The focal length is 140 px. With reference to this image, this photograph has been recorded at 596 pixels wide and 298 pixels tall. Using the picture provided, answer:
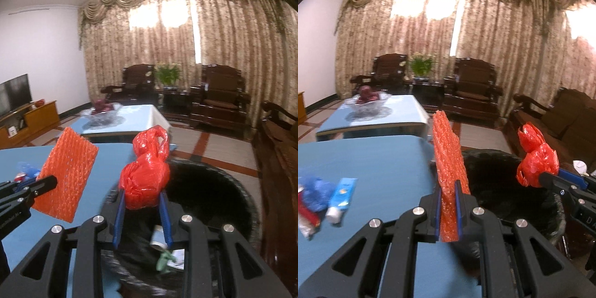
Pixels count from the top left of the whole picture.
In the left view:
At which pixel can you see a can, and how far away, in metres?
(158, 238), 0.365 metres

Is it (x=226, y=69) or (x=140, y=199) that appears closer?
(x=140, y=199)

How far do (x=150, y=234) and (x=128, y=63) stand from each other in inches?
126.55

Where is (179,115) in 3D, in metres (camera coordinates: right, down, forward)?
(0.482, -0.533, 2.154)

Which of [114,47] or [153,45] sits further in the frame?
[114,47]

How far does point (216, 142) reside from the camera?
1569 mm

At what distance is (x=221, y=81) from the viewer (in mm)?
1906

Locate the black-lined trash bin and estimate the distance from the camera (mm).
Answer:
[222, 183], 324 mm

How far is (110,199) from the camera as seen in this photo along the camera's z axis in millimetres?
280

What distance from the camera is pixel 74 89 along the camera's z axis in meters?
3.187

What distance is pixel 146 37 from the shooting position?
220.2cm

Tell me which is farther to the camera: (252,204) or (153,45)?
(153,45)

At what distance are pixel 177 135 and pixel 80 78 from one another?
10.796 feet

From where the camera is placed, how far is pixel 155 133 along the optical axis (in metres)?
0.148

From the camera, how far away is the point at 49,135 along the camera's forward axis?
224.3 cm

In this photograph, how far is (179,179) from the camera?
38.2cm

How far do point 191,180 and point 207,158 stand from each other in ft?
3.372

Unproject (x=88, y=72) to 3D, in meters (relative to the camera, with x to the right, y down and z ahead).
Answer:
(-1.691, -2.212, 3.319)

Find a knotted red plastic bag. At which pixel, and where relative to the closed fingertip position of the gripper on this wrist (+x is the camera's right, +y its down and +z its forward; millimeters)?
[145,181], offset (2, -16, -9)

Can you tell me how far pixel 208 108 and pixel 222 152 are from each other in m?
0.657
